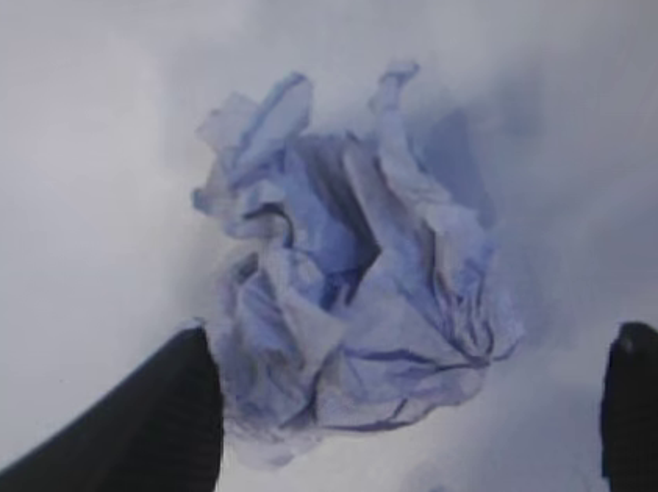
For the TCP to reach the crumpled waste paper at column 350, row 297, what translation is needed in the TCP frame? Left 9 mm; up 5 mm; forward 6 mm
